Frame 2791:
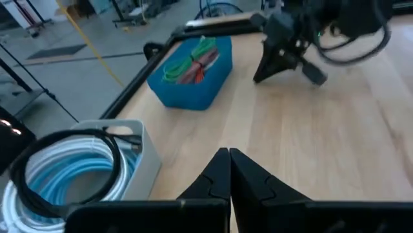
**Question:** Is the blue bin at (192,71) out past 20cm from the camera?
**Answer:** yes

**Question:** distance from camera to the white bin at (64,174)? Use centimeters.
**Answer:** 28.0cm

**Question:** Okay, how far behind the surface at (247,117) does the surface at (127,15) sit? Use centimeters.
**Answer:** 367.6cm

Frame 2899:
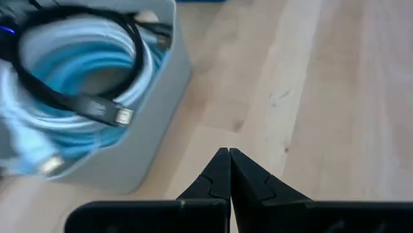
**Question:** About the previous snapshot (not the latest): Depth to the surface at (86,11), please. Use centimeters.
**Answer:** 495.0cm

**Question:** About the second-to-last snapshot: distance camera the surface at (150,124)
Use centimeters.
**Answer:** 41.4cm

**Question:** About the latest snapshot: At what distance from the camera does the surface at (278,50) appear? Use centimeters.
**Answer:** 24.9cm

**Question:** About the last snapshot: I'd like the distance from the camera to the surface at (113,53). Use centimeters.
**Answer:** 23.4cm

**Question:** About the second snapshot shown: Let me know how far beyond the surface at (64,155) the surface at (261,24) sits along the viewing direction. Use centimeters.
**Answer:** 12.1cm

